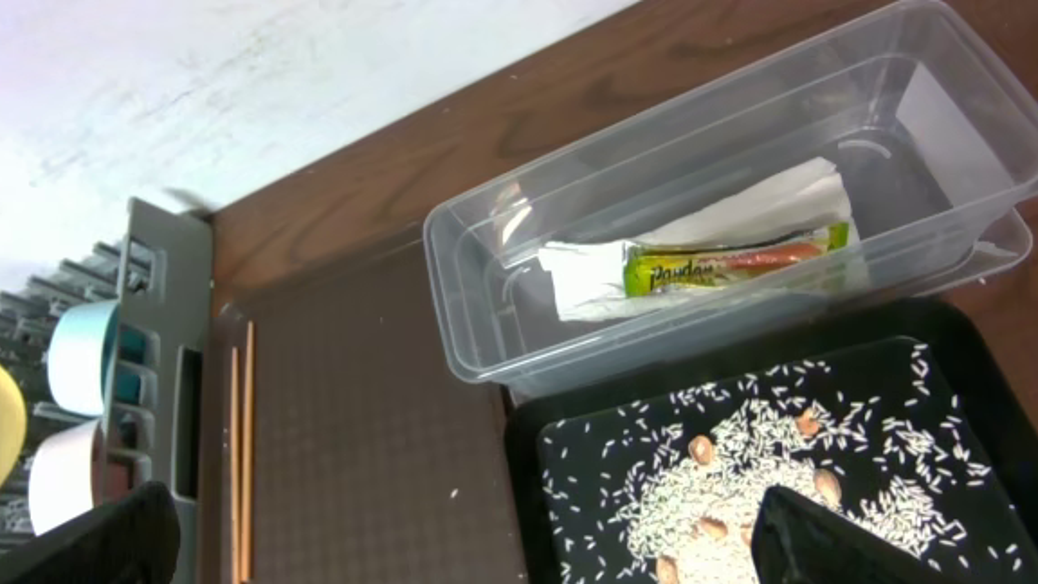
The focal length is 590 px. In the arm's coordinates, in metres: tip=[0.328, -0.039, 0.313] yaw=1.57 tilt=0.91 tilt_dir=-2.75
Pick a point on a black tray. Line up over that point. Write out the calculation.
Black tray: pixel (925, 321)
Where the gripper would land: (683, 556)
Gap right in the image ≈ 0.152 m
Gap up in the image ≈ 0.127 m
Image right, in the arm's axes = (cos(yaw), sin(yaw)) = (cos(1.57), sin(1.57)) = (0.001, 1.000)
Image up, in the arm's axes = (-sin(yaw), cos(yaw)) = (-1.000, 0.001)
Move = gap right * image right + gap up * image up = 0.152 * (0.001, 1.000) + 0.127 * (-1.000, 0.001) = (-0.127, 0.152) m
Target = tip + move = (0.328, -0.039) + (-0.127, 0.152) = (0.201, 0.113) m
Length of the move = sqrt((-0.127)^2 + 0.152^2) = 0.198 m
Lined up to begin with (within 0.02 m)? 0.198 >= 0.02, so no
